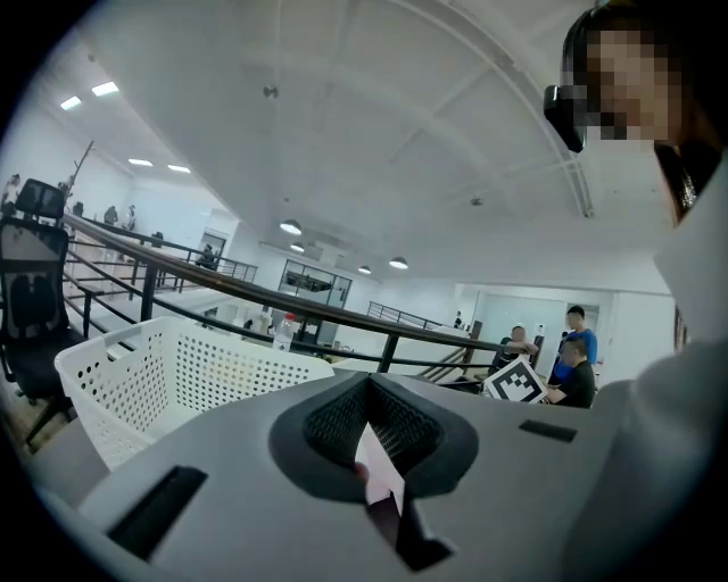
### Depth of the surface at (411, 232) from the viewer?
Around 502.5 cm.

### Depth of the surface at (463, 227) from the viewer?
Around 401.2 cm.

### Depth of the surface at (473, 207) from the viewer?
Around 320.9 cm.

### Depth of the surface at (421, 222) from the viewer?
Around 441.9 cm.

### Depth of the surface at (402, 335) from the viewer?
Around 102.1 cm.

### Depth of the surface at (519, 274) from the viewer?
Around 292.6 cm.

